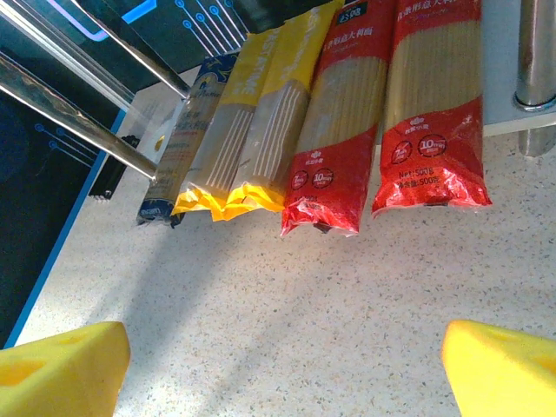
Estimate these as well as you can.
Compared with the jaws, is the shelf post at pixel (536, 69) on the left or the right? Right
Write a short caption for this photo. Packets of dried noodles in a row
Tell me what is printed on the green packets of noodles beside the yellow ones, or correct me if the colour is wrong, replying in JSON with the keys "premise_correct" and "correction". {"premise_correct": false, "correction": "There are no green packets; the ones beside the yellow packets are red and dark blue."}
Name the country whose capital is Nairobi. Nairobi is the capital of Kenya.
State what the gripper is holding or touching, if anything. Nothing
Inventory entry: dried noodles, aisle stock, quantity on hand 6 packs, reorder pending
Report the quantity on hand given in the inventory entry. The entry lists 6 packs on hand.
